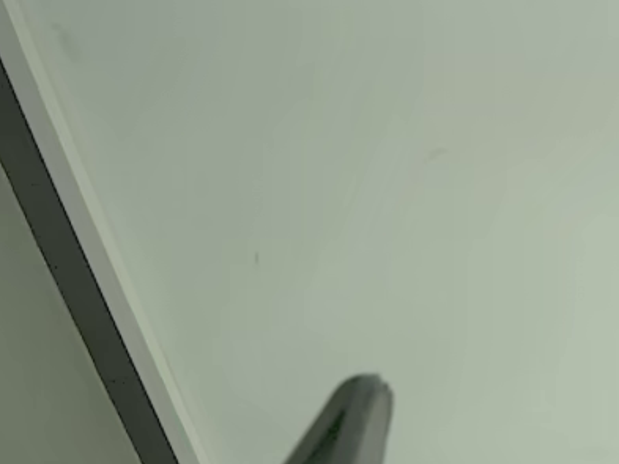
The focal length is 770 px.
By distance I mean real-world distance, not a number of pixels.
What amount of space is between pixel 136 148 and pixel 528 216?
33.9cm

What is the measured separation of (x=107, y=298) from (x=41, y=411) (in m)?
0.117

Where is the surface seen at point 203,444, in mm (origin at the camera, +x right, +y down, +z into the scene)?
(-108, 223, 841)

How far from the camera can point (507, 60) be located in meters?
0.602

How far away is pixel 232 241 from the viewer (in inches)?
29.01

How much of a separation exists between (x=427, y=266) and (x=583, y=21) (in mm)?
245

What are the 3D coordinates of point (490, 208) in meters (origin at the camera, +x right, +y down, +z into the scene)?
(0.152, -0.022, 0.650)

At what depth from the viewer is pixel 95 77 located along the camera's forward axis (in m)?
0.714

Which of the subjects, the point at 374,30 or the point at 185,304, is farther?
the point at 185,304

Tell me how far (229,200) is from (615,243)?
1.109 feet

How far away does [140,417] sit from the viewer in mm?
836

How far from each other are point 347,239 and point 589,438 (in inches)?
11.97

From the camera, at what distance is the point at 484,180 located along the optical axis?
2.108ft

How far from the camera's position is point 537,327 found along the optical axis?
0.676m

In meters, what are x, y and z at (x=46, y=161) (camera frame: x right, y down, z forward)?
(-0.216, -0.057, 0.748)

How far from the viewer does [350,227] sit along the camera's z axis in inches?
27.37

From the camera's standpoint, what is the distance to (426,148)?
2.126ft

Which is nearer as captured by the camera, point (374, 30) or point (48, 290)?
point (374, 30)

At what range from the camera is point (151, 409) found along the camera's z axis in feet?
2.712

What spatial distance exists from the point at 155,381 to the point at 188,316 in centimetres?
8.2
